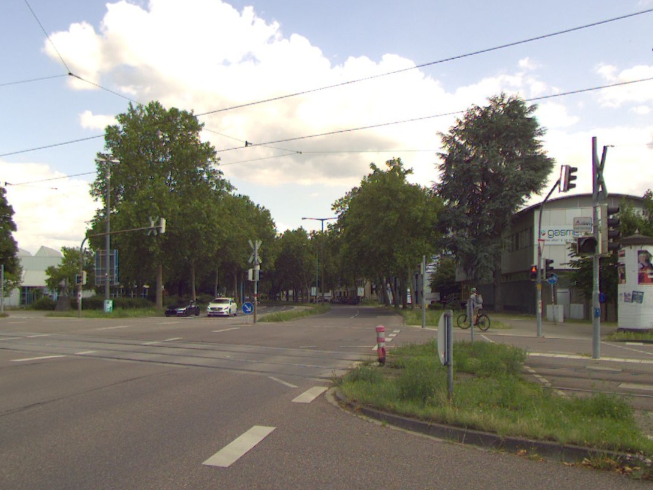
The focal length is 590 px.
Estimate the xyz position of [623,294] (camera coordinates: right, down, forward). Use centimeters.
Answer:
(1307, 219, 2779)

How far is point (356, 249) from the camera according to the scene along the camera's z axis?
77.2m

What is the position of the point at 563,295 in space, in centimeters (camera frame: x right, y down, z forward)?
(1799, 379, 4747)

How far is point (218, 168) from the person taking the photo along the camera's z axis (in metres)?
55.2

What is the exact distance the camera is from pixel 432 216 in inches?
1926

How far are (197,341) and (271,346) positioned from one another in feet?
8.32

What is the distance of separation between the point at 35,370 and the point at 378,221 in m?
40.5

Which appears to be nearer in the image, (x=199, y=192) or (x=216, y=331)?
(x=216, y=331)

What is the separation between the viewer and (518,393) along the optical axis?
7.98m

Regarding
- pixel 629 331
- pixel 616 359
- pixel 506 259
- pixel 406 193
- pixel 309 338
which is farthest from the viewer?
pixel 506 259

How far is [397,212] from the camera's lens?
51.1 metres

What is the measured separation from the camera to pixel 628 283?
2772 cm

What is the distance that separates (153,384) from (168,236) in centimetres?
4748

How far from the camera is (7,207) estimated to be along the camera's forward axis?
55026mm

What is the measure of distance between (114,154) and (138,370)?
4547cm

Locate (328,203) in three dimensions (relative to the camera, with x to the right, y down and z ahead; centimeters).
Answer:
(9, -511, 7711)

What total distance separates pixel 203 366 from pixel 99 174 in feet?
144

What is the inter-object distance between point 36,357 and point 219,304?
33.6 m

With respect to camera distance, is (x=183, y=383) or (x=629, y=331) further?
(x=629, y=331)

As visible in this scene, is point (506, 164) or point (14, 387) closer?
point (14, 387)

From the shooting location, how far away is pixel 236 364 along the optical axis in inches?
444

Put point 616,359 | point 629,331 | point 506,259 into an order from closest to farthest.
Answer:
point 616,359
point 629,331
point 506,259

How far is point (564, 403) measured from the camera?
7.39 m
